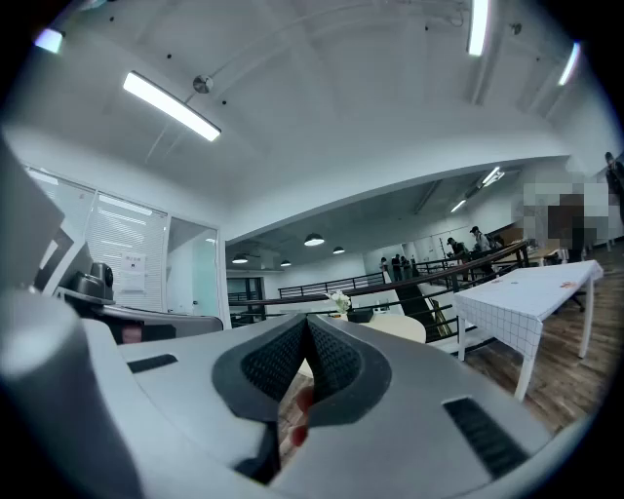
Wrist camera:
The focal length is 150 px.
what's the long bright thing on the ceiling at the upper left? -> a tube-style ceiling light
Can you tell if the round table at [390, 326] is more than 6 feet away from the camera? Answer yes or no. -> no
Tell me if the point at [299, 326] is beyond 0.2 feet from the camera. Answer yes or no. -> yes
How far back from the point at [428, 190] is the point at [381, 238] along the optical axis, in feet? Digits only. -> 5.0
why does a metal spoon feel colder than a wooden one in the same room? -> metal conducts heat away from your hand faster than wood does.
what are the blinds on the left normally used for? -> blocking light and giving privacy
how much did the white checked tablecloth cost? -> i can't tell the price of the tablecloth from a photo.
Camera-to-point at [331, 188] range, in feet? Digits only. -> 5.3
